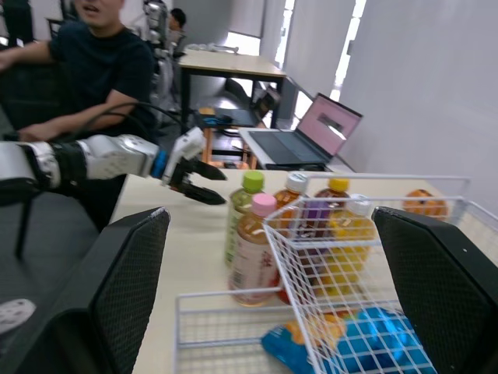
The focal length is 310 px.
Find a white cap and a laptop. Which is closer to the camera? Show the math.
White cap: at (359, 206), depth ~ 37.9 cm
Laptop: at (329, 122), depth ~ 118.2 cm
Comparison: 37.9 < 118.2
Closer to the camera: white cap
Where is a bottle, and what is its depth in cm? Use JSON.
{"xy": [253, 182], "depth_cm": 40.4}
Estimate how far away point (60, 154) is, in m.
0.427
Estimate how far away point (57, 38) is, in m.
0.992
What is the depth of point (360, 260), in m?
0.392
